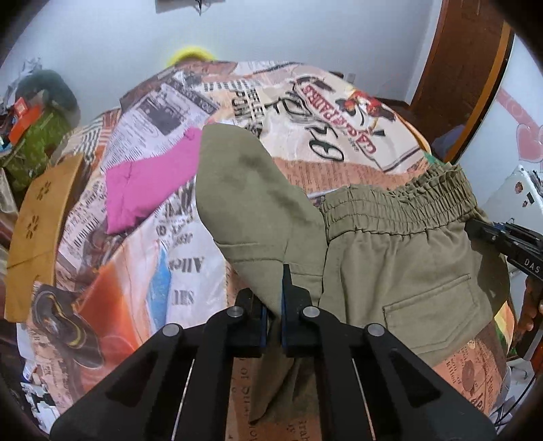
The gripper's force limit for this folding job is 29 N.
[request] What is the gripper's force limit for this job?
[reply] 29 N
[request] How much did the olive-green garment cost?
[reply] Can't tell from the photo.
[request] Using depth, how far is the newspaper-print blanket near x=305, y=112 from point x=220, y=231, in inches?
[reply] 16.9 in.
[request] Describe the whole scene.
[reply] A black gripper reaches over a bed covered with a colourful printed blanket and holds up an olive-green garment with a gathered waistband. A folded pink cloth lies to the left, and a second gripper is at the right edge. Pale walls and a brown door are in the background.
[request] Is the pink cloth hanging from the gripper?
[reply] No, it is lying on the printed blanket.
